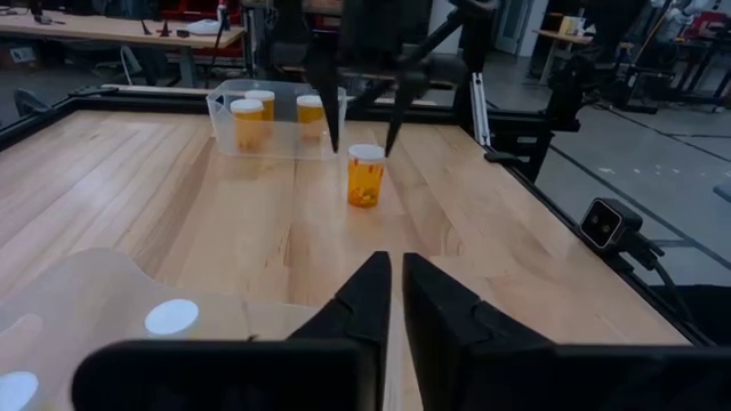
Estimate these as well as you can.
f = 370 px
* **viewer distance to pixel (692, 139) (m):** 3.34
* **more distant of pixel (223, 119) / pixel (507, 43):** pixel (507, 43)
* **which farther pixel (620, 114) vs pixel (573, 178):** pixel (620, 114)
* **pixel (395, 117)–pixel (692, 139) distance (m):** 4.21
